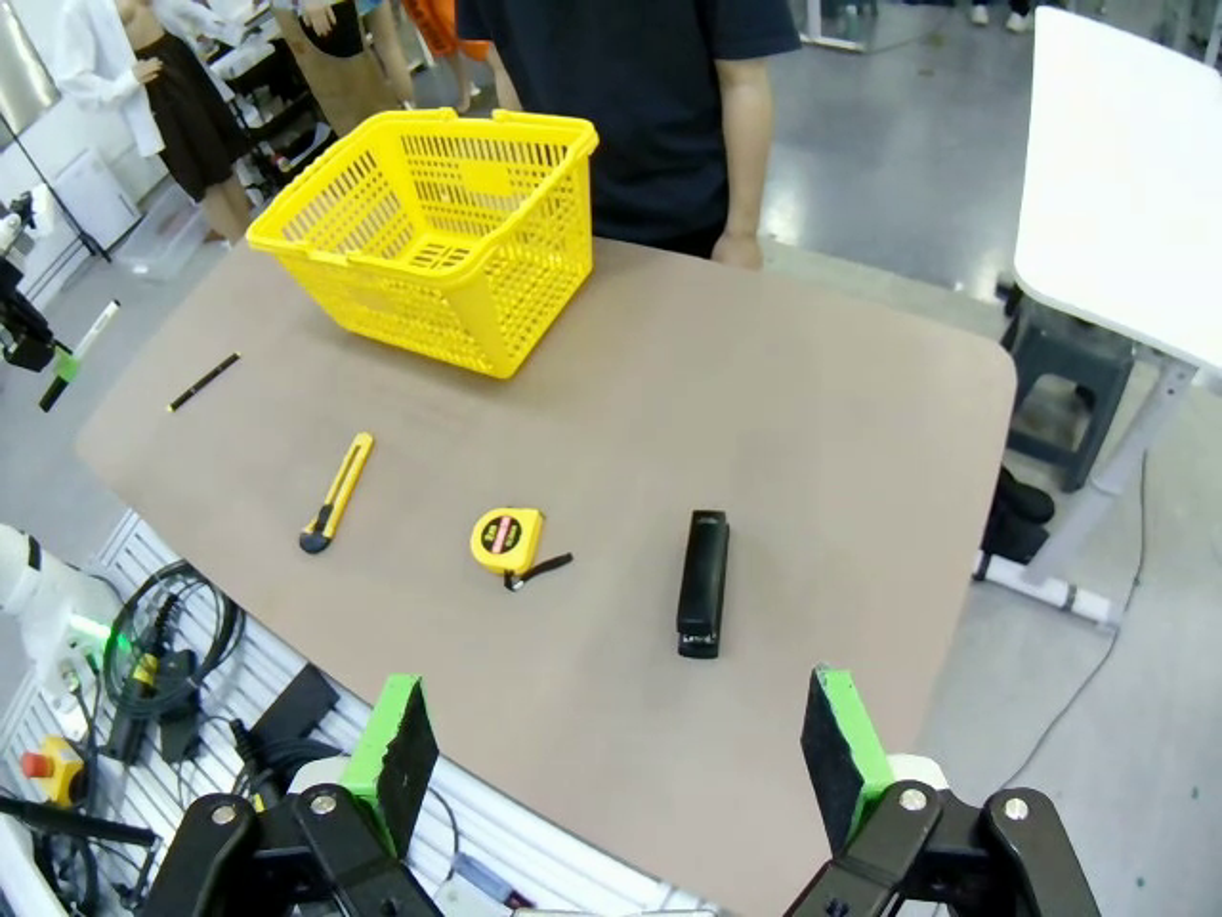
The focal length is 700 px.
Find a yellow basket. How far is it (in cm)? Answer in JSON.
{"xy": [434, 230], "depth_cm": 89.2}
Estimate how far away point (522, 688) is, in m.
0.56
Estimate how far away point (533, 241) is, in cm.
64.5
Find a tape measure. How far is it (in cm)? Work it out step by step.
Position in the image: (506, 533)
Endpoints: (498, 509), (533, 575)
Span in the image = sqrt((533 - 498)**2 + (575 - 509)**2) = 75 px
True span ~ 6.8 cm
Distance = focal length * true span / span in the image = 700 * 6.8 / 75 = 63.5 cm
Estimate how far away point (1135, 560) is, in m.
1.35
